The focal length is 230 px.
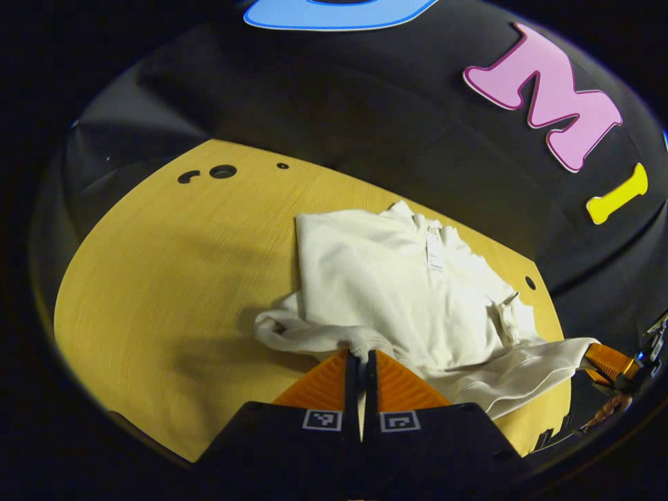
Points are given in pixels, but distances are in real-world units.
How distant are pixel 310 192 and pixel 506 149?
39.5 cm

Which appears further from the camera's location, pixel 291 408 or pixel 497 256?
pixel 497 256

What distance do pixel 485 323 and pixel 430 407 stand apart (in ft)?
0.914

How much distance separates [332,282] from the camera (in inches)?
10.21

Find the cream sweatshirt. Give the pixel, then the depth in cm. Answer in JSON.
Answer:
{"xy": [399, 292], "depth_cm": 27.4}

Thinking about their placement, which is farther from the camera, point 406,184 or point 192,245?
point 406,184

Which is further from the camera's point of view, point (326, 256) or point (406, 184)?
point (406, 184)

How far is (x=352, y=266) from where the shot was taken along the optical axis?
27.5 centimetres

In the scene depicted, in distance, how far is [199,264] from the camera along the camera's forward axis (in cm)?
25.0

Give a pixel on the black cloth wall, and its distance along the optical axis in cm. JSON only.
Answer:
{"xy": [365, 118], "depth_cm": 32.4}

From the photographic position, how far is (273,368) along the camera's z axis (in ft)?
0.632

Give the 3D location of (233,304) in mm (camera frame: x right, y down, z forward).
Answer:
(-117, 68, 231)

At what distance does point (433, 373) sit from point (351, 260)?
7.41 inches

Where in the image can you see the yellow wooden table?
(163, 292)

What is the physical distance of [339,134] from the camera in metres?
0.379

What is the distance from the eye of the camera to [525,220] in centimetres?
39.2

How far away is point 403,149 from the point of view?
36.8cm

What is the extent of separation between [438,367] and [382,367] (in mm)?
167

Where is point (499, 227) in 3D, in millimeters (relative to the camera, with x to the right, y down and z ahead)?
(426, -70, 462)

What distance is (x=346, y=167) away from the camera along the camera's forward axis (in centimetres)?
46.2
